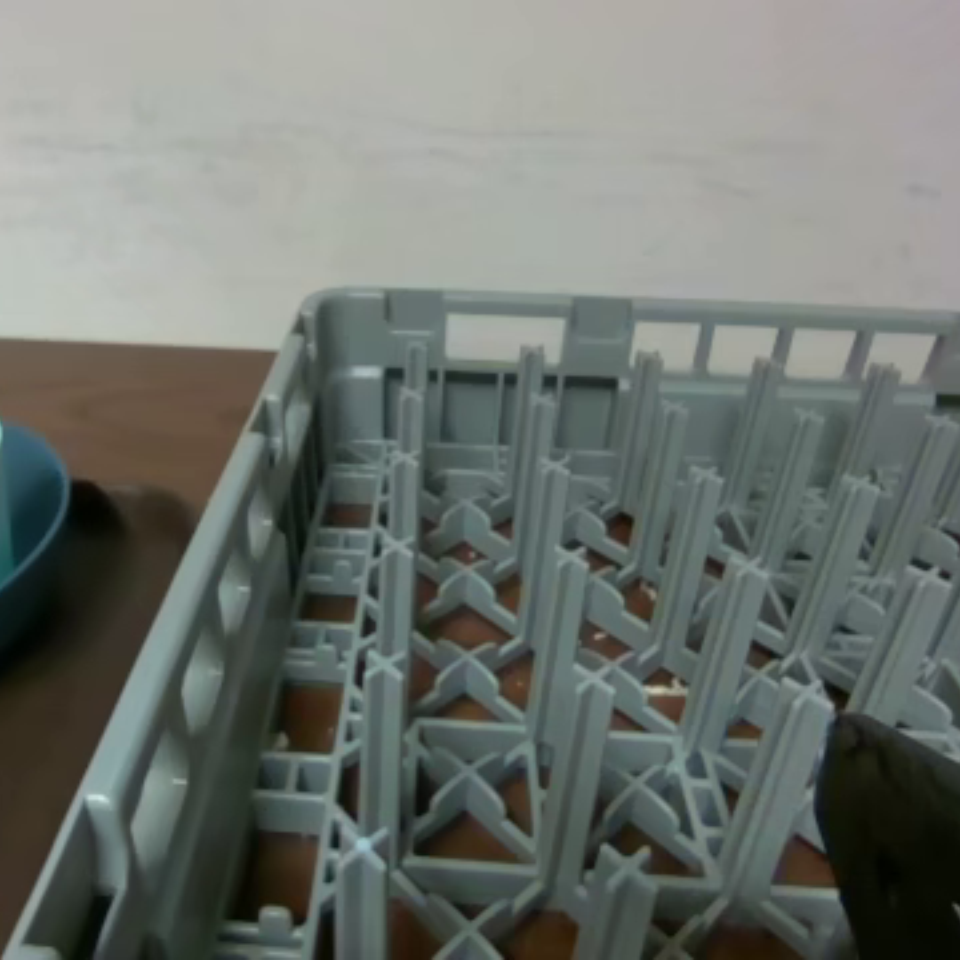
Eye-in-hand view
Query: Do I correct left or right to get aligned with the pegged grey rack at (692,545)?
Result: right
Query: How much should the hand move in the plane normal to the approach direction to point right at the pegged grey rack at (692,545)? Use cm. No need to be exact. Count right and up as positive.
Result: 12, -9
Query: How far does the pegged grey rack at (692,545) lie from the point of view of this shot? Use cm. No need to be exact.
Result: 33
